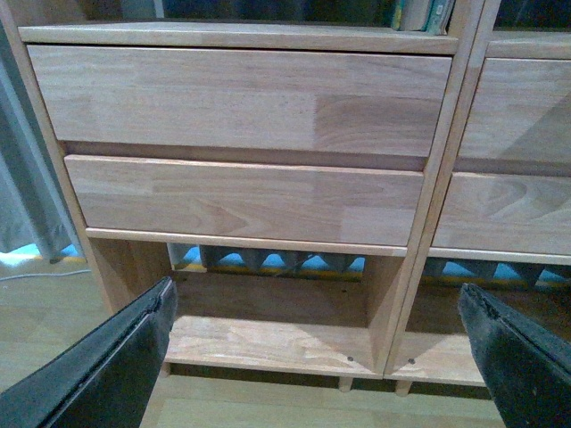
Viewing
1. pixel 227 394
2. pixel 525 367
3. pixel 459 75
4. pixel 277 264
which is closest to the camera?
pixel 525 367

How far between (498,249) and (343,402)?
0.497m

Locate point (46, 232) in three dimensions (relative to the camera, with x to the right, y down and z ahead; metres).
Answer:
(-0.817, 0.047, 1.211)

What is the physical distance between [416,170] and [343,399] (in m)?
0.582

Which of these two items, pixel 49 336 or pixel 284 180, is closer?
pixel 284 180

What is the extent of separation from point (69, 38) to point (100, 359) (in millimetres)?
519

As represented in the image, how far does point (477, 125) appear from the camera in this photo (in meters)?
0.464

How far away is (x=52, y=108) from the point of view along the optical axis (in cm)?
49.8

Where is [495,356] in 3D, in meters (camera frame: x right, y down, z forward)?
(0.052, 0.034, 0.086)

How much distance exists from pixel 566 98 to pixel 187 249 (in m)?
0.978

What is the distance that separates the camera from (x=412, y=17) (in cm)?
49.3

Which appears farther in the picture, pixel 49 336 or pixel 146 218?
pixel 49 336

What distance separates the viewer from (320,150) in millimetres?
495

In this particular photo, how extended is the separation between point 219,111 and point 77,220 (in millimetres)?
331

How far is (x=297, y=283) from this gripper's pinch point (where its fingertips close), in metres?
0.939

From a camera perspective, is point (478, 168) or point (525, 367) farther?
point (478, 168)

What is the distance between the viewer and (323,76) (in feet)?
1.446

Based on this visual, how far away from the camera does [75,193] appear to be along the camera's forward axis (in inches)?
22.66

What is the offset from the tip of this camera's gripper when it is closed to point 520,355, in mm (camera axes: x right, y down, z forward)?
(44, 9, -23)

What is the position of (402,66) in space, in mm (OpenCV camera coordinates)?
(143, -185, 429)

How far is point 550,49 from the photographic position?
0.412 m

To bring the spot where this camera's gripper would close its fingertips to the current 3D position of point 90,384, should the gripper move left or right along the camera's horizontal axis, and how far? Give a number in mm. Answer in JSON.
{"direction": "left", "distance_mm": 45}

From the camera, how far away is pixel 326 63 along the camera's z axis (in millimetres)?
432

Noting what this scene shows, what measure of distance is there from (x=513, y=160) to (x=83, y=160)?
2.059ft

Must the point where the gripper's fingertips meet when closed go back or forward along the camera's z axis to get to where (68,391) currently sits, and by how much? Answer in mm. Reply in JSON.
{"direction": "back", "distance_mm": 41}

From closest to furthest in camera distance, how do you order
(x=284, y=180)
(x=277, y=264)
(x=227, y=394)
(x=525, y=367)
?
(x=525, y=367) < (x=284, y=180) < (x=227, y=394) < (x=277, y=264)

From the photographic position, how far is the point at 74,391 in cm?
6.1
